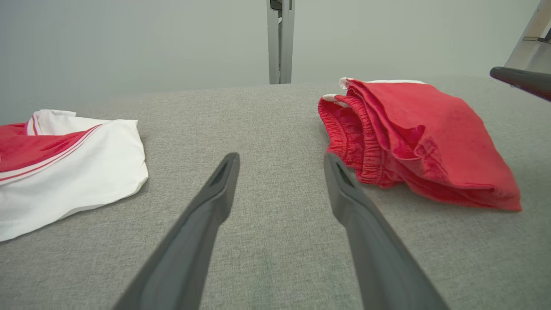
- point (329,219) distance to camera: 17.8 centimeters
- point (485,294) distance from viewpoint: 13.9 centimeters
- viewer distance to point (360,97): 20.3 centimeters
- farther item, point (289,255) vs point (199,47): Point (199,47)
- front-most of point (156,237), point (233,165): Point (233,165)
